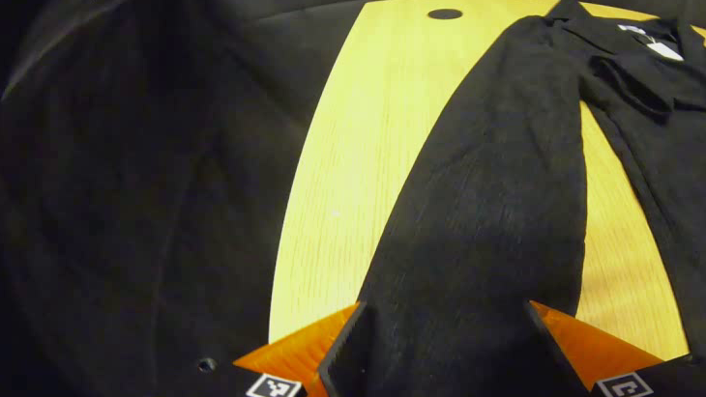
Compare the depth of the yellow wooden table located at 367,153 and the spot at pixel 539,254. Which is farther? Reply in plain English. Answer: Looks like the yellow wooden table located at 367,153.
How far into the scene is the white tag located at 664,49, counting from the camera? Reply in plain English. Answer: The depth is 20.2 cm.
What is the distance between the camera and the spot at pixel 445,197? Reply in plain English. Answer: Approximately 17.0 cm.
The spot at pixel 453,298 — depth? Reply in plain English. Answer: That's 13.6 cm.
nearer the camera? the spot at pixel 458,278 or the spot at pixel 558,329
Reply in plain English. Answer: It looks like the spot at pixel 558,329 is nearer.
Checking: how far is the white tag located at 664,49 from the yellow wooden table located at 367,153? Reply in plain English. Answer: About 44.6 cm.
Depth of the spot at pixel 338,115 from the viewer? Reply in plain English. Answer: Looks like 25.3 cm.
